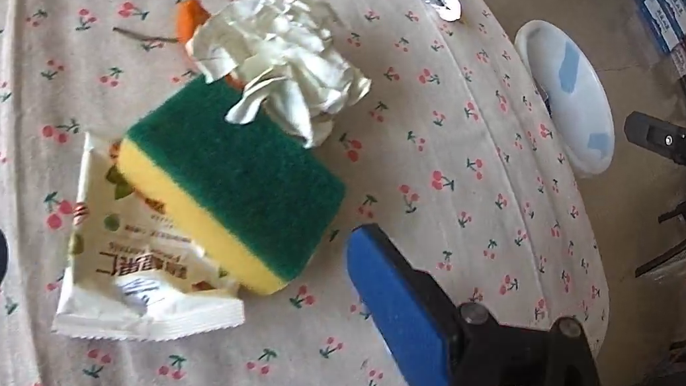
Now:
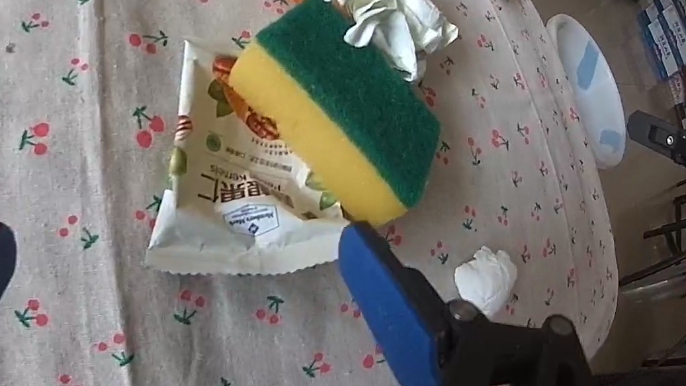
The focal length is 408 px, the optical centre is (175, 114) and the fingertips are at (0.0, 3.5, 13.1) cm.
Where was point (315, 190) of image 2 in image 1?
[213, 260]
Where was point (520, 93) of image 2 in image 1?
[471, 124]
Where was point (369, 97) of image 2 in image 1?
[248, 177]
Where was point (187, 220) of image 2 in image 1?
[84, 293]
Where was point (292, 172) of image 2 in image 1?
[191, 244]
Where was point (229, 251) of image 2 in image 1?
[124, 319]
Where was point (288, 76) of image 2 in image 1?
[155, 168]
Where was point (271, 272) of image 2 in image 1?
[161, 338]
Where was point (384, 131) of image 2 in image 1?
[260, 210]
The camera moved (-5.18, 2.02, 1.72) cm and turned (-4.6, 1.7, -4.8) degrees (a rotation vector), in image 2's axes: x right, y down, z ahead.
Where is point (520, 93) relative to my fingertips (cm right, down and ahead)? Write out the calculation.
In image 1: (471, 124)
Lens distortion: too large to triangulate
Depth ≈ 21.3 cm
Right of the camera ≈ 24.6 cm
Down from the camera ≈ -1.4 cm
From the fingertips = (right, down, depth) - fingertips = (24.6, -1.4, 21.3) - (0.0, 3.5, 13.1) = (24.6, -4.9, 8.2) cm
Between the fingers? no
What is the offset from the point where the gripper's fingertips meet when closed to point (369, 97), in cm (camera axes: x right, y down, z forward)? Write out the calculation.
In image 1: (248, 177)
Lens distortion: too large to triangulate
Depth ≈ 14.5 cm
Right of the camera ≈ 7.5 cm
Down from the camera ≈ -0.6 cm
From the fingertips = (right, down, depth) - fingertips = (7.5, -0.6, 14.5) - (0.0, 3.5, 13.1) = (7.5, -4.1, 1.4) cm
Between the fingers? no
